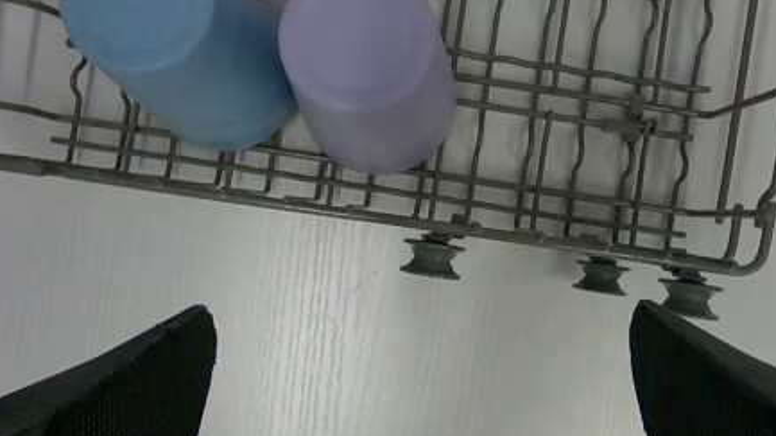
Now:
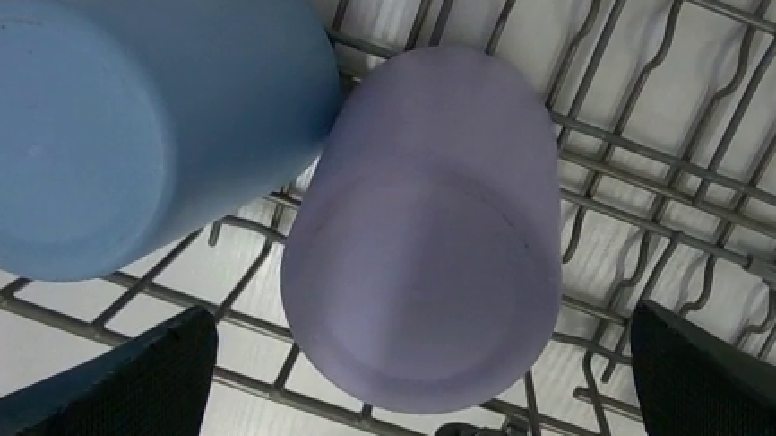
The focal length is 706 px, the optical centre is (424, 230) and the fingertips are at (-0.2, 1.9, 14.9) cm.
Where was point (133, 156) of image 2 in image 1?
out of view
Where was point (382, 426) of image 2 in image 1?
[374, 215]
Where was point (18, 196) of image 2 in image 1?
[126, 23]
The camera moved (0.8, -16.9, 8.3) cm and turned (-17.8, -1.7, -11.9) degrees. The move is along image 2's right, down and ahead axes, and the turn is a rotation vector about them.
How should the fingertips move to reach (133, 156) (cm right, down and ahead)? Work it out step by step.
Same point in image 1: out of view, so can't triangulate
Depth ≈ 14.2 cm
Right of the camera = (x - centre x) × depth / focal length = (133 - 424) × 14.2 / 706 = -5.9 cm
Down from the camera = (y - centre y) × depth / focal length = (156 - 230) × 14.2 / 706 = -1.5 cm
From the fingertips = (right, down, depth) - fingertips = (-5.9, -1.5, 14.2) - (-0.2, 1.9, 14.9) = (-5.7, -3.4, -0.7) cm
Between the fingers? no
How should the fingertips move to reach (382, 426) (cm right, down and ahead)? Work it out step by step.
Same point in image 1: (374, 215)
Lens distortion: small
Without the rotation = (374, 215) rotated by (17.8, 1.7, 11.9) degrees = (421, -20)
Disparity in y = -20 - 426 = -446 px
Pixels from centre = -20 - 230 = -250 px
Depth = (focal length × move down - pixels from centre × move ahead) / disparity = (706 × (-16.9) - (-250) × 8.3) / (-446) = (-11931.4 - (-2075)) / (-446) = -9856.4 / (-446) = 22.1 cm
Right of the camera = (x - centre x) × depth / focal length = (382 - 424) × 22.1 / 706 = -1.3 cm
Down from the camera = (y - centre y) × depth / focal length = (426 - 230) × 22.1 / 706 = 6.1 cm
From the fingertips = (right, down, depth) - fingertips = (-1.3, 6.1, 22.1) - (-0.2, 1.9, 14.9) = (-1.1, 4.2, 7.2) cm
Between the fingers? no
